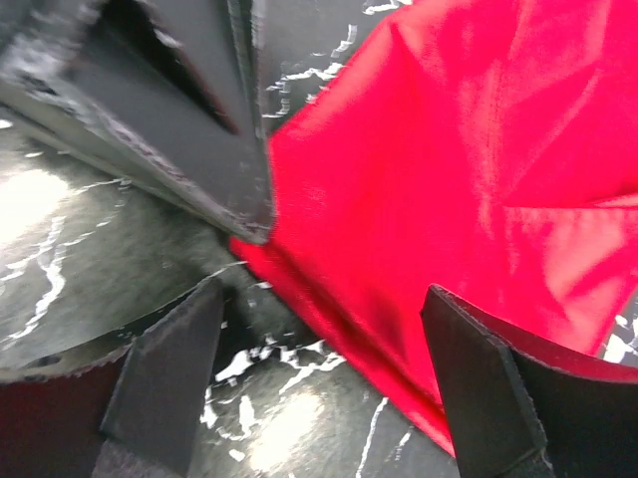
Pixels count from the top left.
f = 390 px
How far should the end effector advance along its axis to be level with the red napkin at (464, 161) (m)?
That'd be 0.078 metres.
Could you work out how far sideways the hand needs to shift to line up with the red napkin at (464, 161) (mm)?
74 millimetres to the right, roughly.
